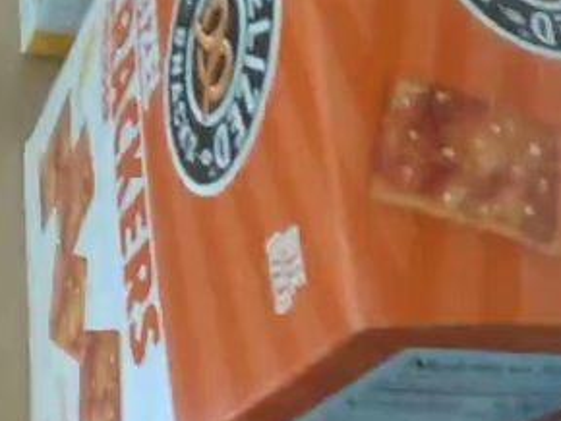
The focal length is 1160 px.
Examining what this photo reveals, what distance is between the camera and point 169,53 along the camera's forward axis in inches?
9.83

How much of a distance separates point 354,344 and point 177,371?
0.227ft

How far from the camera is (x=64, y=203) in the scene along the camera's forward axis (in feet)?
1.07

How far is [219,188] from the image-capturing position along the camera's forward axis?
0.22 m

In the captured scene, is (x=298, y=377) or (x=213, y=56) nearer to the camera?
(x=298, y=377)

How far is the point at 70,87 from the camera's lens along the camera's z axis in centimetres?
33.8

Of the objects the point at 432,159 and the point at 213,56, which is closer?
the point at 432,159

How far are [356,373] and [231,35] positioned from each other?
0.07 m

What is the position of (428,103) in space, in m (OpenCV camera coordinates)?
(0.023, -0.017, 0.187)

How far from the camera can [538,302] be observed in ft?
0.58

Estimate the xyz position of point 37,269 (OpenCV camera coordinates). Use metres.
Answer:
(-0.075, 0.018, 0.357)

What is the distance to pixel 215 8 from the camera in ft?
0.74

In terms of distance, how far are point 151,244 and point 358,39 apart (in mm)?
82

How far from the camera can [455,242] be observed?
0.18 meters

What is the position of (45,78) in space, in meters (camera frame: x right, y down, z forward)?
(-0.082, -0.046, 0.410)

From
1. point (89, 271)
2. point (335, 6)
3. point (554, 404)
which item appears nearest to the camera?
point (335, 6)

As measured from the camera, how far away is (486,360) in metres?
0.19

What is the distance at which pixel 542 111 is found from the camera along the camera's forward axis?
195mm

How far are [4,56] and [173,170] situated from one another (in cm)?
18.7

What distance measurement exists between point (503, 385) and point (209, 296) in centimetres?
5.7

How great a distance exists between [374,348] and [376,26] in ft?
0.17

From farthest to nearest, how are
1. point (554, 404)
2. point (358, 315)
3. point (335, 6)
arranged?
point (554, 404), point (335, 6), point (358, 315)

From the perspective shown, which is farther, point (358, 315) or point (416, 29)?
point (416, 29)
